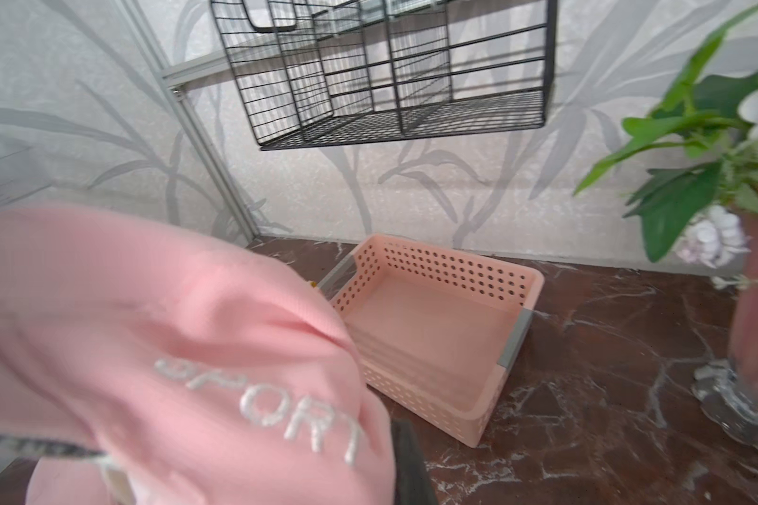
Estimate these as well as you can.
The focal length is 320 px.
Is the pink perforated basket seen at [433, 307] on the gripper's right or left side?

Right.

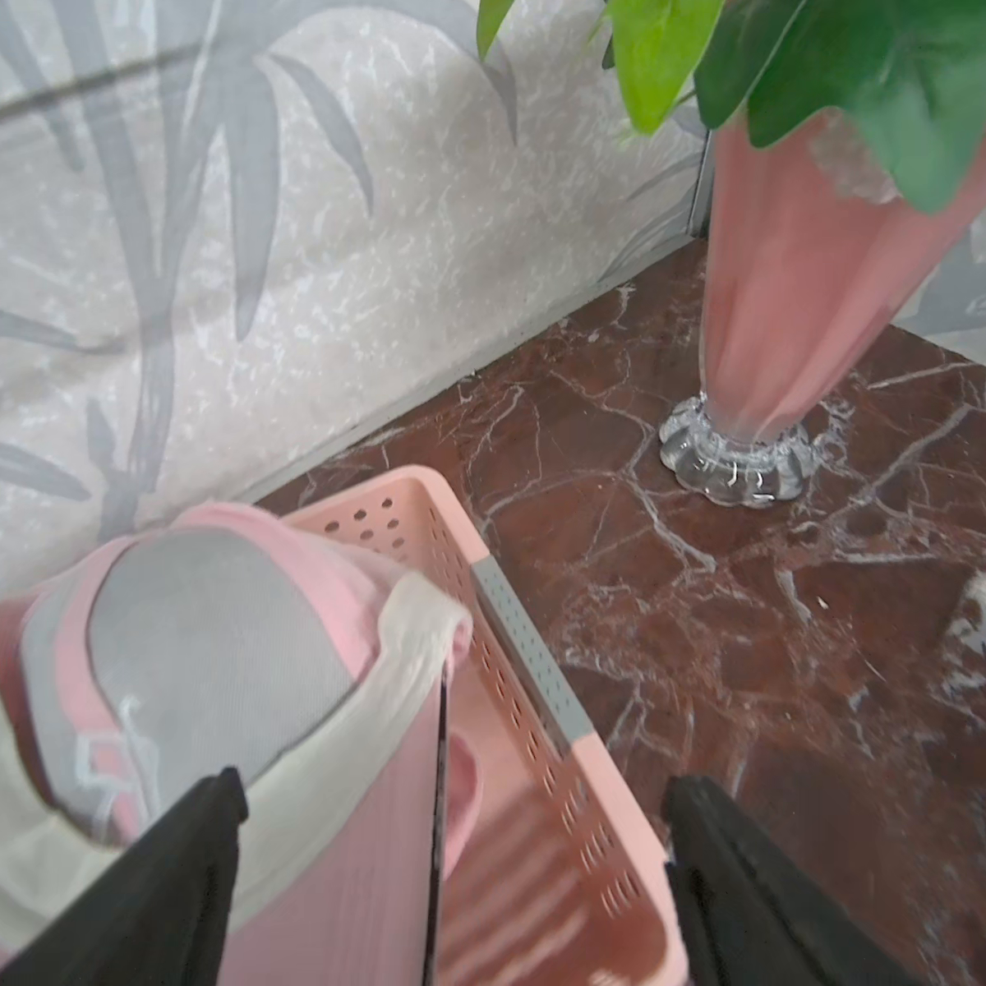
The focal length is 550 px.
Is the pink basket seen at [555, 891] on the gripper's right or left side?

Right.

